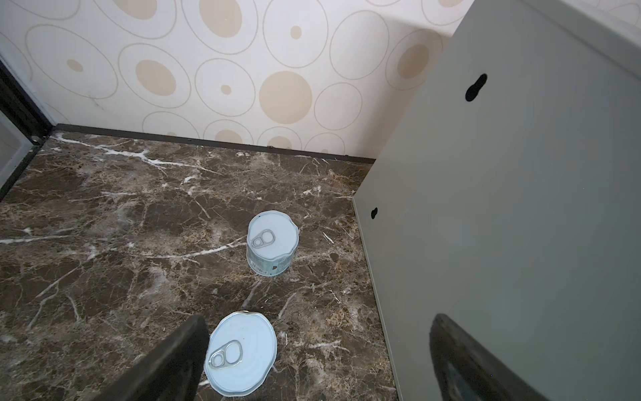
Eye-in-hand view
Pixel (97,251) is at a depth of 31 cm.
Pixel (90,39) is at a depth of 33 cm.
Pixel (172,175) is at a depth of 40 cm.
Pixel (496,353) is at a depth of 18 cm.
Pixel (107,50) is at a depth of 35 cm.
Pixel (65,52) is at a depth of 34 cm.
